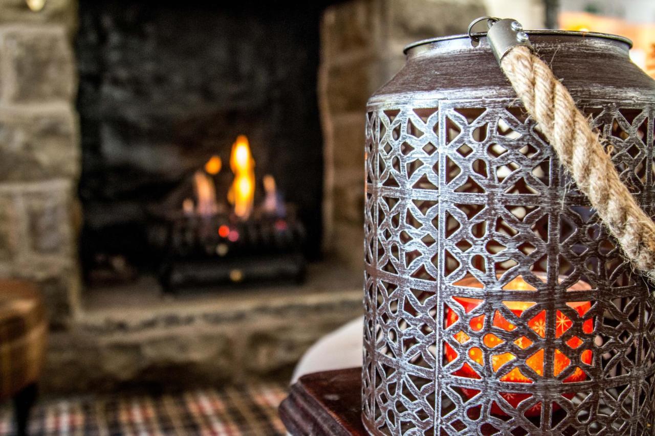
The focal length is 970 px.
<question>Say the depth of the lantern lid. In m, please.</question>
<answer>The camera is 0.631 meters from the lantern lid.</answer>
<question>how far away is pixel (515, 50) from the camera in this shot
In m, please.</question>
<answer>Around 0.602 meters.</answer>
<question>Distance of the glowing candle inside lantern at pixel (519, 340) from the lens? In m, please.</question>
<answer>It's roughly 0.685 meters from the lens.</answer>
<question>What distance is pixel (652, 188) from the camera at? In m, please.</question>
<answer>That's 0.646 meters.</answer>
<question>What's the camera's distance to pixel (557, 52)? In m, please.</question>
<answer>Its depth is about 0.634 meters.</answer>
